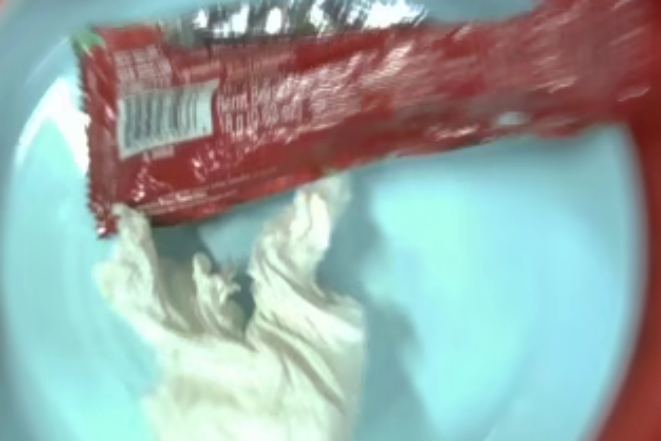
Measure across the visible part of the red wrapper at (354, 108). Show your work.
Real size ≈ 13.5 cm
Opposite edges: (90, 131), (648, 84)
Size in pixels = √((648 - 90)² + (131 - 84)²) = 560 px
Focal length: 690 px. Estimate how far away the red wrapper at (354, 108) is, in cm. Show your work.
Depth = focal length × real size / size in pixels = 690 × 13.5 / 560 = 16.6 cm
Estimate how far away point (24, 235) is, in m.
0.202
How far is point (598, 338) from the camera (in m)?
0.162
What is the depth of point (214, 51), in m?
0.168
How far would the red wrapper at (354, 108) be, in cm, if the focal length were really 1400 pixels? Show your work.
Depth = focal length × real size / size in pixels = 1400 × 13.5 / 560 = 33.8 cm
